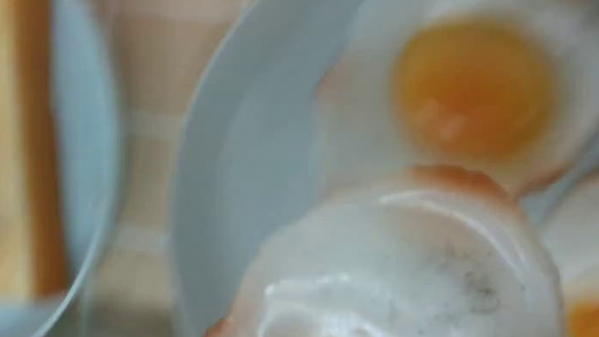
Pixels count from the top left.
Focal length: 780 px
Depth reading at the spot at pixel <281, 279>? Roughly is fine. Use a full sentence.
The z-distance from the camera to the spot at pixel <281, 279> is 12 cm.

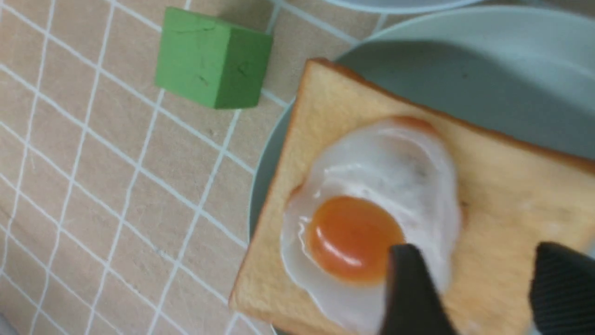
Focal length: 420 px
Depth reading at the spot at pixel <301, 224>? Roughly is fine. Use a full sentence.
The z-distance from the camera to the spot at pixel <301, 224> is 17 cm.

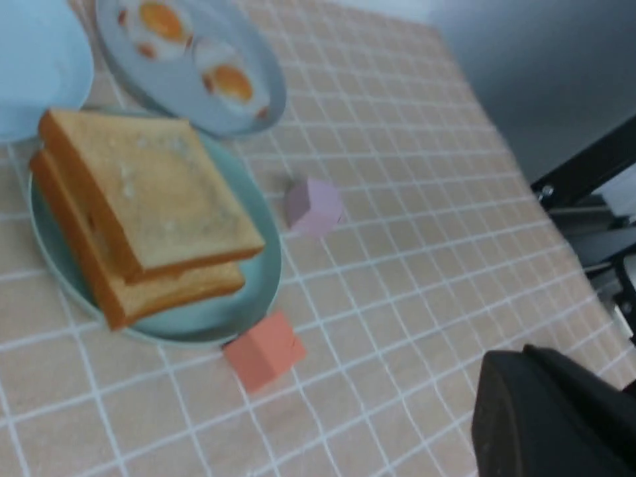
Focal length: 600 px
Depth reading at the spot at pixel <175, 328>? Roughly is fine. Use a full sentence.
The z-distance from the camera to the spot at pixel <175, 328> is 39 cm.

